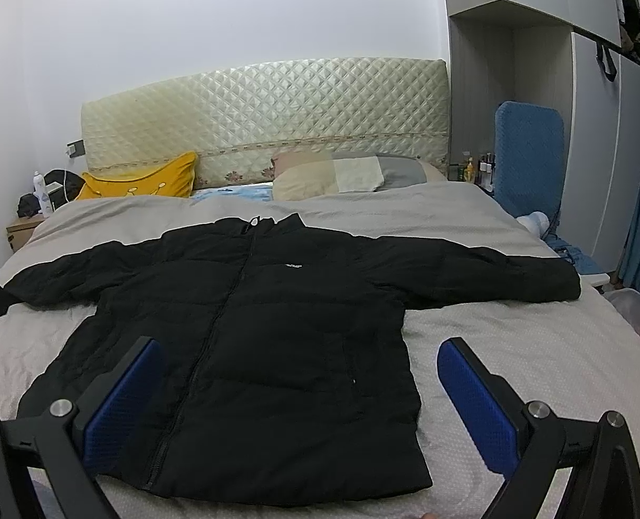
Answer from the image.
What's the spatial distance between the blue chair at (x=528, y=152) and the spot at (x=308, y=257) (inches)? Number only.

35.7

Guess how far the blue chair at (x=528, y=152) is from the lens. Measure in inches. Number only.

37.2

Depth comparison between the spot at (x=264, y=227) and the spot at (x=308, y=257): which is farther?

spot at (x=264, y=227)

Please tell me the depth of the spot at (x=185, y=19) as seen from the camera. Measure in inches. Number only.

42.0

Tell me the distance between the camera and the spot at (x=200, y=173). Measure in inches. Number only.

53.2

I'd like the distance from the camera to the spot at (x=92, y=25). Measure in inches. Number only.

39.2

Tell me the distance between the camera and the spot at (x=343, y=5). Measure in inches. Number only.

42.9

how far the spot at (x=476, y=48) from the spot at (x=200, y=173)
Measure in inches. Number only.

55.5

